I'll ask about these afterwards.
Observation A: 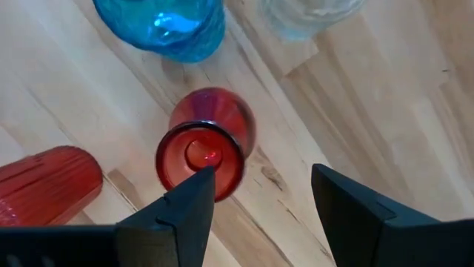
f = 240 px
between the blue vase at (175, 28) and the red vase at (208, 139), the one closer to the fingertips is the red vase.
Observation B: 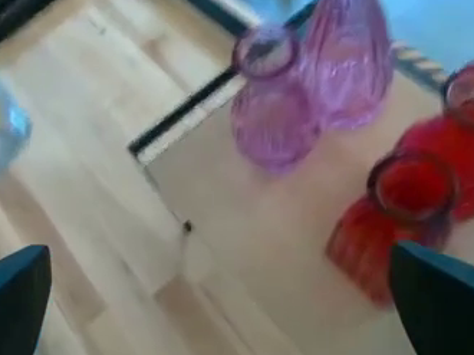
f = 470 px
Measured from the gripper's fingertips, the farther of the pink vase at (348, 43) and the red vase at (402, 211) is the pink vase.
